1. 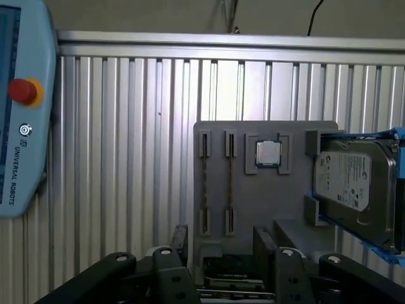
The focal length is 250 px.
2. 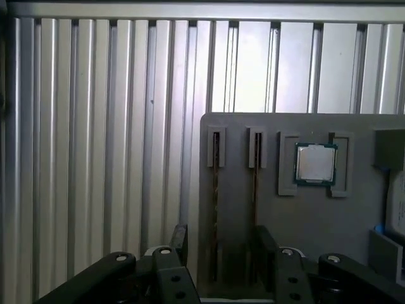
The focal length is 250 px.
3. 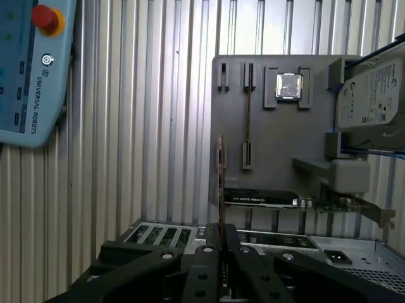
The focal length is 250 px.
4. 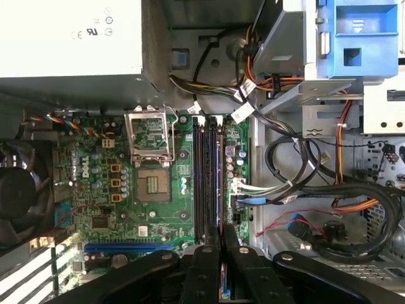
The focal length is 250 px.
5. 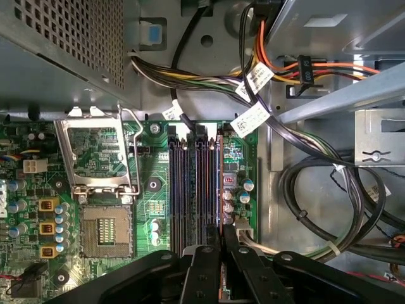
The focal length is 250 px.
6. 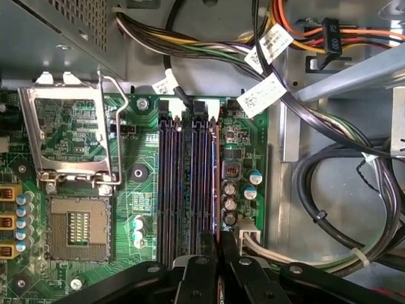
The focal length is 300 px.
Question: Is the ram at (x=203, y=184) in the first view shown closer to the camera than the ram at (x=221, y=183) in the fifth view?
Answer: no

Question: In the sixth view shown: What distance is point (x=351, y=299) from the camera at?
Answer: approx. 8.5 cm

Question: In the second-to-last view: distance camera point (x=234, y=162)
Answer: approx. 19.3 cm

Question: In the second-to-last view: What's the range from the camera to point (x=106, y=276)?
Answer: approx. 8.8 cm

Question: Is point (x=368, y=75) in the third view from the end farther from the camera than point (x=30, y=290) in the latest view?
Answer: no

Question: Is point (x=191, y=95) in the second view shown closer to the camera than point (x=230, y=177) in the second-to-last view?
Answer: no

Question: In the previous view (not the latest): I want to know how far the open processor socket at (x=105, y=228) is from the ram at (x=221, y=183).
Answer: approx. 9.9 cm

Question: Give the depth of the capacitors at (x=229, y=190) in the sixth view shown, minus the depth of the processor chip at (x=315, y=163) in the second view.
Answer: -4.3 cm

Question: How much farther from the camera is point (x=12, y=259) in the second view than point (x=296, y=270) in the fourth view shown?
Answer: 17.4 cm

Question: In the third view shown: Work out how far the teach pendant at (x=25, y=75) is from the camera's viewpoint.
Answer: approx. 34.5 cm

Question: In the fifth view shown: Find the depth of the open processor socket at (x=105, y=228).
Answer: approx. 19.6 cm

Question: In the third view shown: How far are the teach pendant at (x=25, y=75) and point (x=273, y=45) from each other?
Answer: approx. 34.9 cm

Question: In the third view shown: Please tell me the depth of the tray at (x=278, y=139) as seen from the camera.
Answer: approx. 35.1 cm

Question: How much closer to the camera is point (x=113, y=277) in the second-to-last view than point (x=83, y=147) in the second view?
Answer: 16.8 cm

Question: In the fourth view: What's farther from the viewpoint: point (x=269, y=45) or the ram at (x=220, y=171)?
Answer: the ram at (x=220, y=171)

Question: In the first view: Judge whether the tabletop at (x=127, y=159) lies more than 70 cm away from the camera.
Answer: no

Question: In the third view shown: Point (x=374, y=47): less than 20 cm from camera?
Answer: no

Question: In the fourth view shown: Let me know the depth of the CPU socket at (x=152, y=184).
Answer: approx. 30.9 cm

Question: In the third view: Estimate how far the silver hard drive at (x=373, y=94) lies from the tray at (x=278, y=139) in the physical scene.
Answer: approx. 12.4 cm

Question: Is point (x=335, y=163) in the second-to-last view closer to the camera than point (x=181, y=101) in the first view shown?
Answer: yes

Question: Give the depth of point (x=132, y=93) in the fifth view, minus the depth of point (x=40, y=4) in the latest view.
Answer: 9.2 cm

